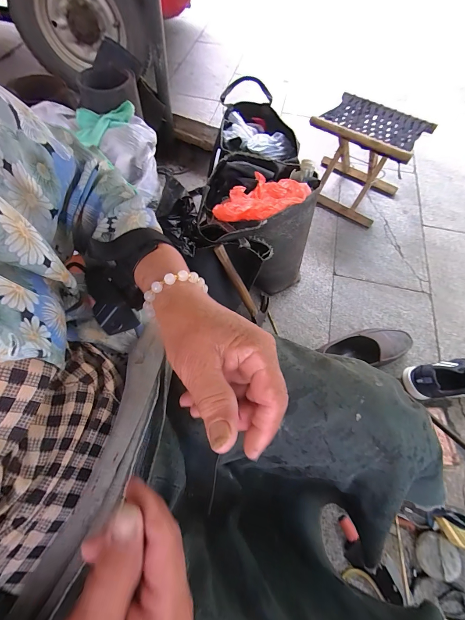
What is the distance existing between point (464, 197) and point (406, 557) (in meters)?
1.16

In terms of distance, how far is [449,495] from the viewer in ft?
2.01

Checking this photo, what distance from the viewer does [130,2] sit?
4.276ft

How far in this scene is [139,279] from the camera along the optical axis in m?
0.23

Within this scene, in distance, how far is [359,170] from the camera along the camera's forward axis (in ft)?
3.78

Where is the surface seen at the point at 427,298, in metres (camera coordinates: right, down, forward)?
(0.586, -0.034, 0.851)

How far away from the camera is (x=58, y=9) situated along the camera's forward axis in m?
1.28

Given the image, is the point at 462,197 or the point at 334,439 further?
the point at 462,197

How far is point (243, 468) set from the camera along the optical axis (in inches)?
13.38

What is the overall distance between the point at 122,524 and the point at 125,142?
72.5 centimetres

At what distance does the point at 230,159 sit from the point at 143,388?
0.72 m

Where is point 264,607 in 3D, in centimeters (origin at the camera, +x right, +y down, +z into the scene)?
(2.7, 25.2, 24.0)

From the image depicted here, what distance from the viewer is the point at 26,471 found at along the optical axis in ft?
0.61

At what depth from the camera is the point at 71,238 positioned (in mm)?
279

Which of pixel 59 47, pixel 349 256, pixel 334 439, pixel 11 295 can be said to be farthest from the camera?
pixel 59 47

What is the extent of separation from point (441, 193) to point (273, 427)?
4.211 ft

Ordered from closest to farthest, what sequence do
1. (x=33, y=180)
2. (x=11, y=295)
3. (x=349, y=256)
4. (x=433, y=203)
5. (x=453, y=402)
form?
(x=11, y=295) < (x=33, y=180) < (x=453, y=402) < (x=349, y=256) < (x=433, y=203)

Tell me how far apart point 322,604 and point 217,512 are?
12.9 centimetres

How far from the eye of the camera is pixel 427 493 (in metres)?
0.33

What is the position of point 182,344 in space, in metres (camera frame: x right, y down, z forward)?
(-0.032, 0.022, 0.180)

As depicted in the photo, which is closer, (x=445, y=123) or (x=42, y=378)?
(x=42, y=378)

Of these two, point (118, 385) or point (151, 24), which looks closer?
point (118, 385)

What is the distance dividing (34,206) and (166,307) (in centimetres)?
14.2
